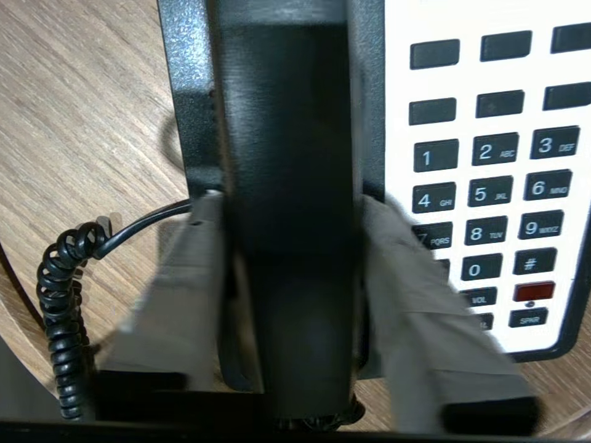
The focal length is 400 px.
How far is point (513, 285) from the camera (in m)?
0.17
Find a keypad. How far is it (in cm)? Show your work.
Position in the image: (489, 189)
Edges: (469, 193), (511, 189)
Size in the image = √((511 − 469)² + (193 − 189)²) = 42 px
True size ≈ 1.6 cm
Distance from the camera = focal length × true size ÷ size in the image = 400 × 1.6 ÷ 42 = 15.2 cm
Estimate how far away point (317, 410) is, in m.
0.11
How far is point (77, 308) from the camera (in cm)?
20.2
